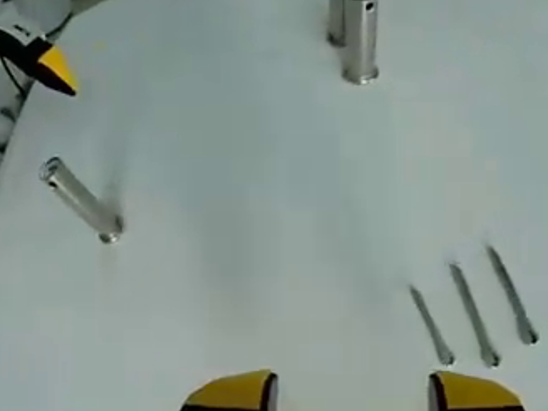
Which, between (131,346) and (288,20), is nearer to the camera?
(131,346)

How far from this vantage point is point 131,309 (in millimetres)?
170

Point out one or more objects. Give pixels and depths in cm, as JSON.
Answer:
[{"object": "table", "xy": [468, 309], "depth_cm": 13.8}]

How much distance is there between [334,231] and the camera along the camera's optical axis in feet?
0.57

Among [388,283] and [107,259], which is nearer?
[388,283]

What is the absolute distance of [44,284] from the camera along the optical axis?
0.624 feet

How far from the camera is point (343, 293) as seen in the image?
155 millimetres

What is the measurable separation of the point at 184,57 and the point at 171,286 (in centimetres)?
20.6

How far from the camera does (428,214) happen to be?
0.548 feet

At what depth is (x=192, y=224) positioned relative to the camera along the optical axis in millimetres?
191

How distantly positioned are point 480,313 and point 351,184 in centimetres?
9.3

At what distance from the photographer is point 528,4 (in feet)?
0.91

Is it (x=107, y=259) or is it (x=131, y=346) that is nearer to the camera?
(x=131, y=346)

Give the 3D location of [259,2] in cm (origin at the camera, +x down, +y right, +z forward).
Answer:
(-20.9, -2.2, 32.5)

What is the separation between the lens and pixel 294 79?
0.24 m

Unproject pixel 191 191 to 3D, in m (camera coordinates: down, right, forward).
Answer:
(-0.008, -0.048, 0.204)

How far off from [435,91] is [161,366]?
233 mm

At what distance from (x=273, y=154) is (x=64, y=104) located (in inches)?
9.44
